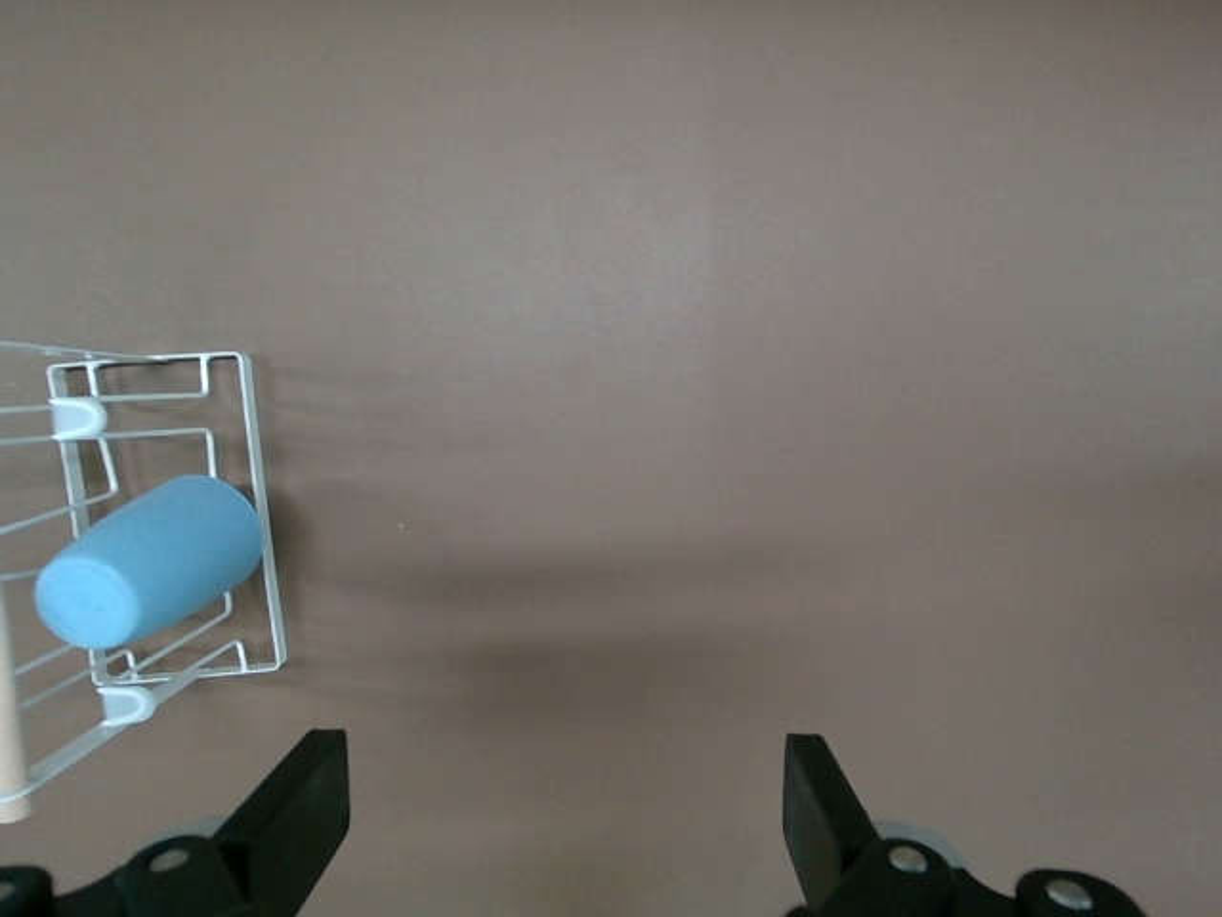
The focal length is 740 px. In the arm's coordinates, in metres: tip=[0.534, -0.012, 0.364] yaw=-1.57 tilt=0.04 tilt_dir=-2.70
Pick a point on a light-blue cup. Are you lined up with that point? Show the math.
Light-blue cup: at (184, 543)
Spot straight below the gripper: (593, 488)
Gap right in the picture: about -0.227 m
Gap up in the picture: about -0.009 m
Picture right, in the arm's axes = (cos(yaw), sin(yaw)) = (cos(-1.57), sin(-1.57)) = (0.001, -1.000)
Picture up, in the arm's axes = (-sin(yaw), cos(yaw)) = (1.000, 0.001)
Move = gap right * picture right + gap up * picture up = -0.227 * (0.001, -1.000) + (-0.009) * (1.000, 0.001) = (-0.009, 0.227) m
Goal = tip + move = (0.534, -0.012) + (-0.009, 0.227) = (0.525, 0.215) m
Length of the move = sqrt((-0.009)^2 + 0.227^2) = 0.227 m
Lined up (within 0.02 m)? 0.227 >= 0.02, so no
